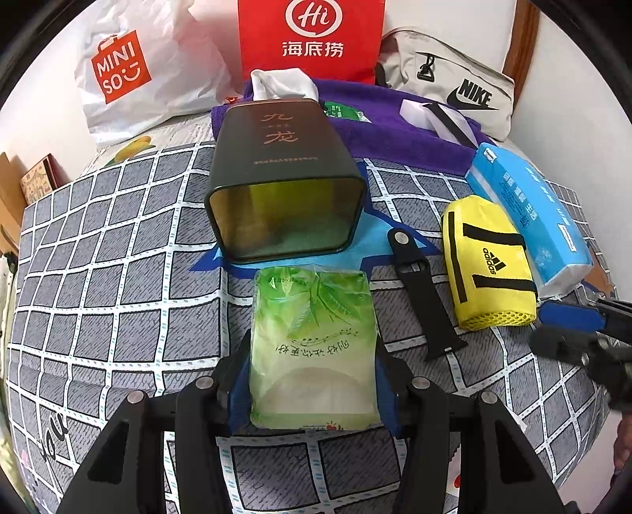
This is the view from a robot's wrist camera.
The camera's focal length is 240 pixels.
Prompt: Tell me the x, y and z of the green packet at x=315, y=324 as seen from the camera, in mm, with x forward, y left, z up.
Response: (102, -1, -21)

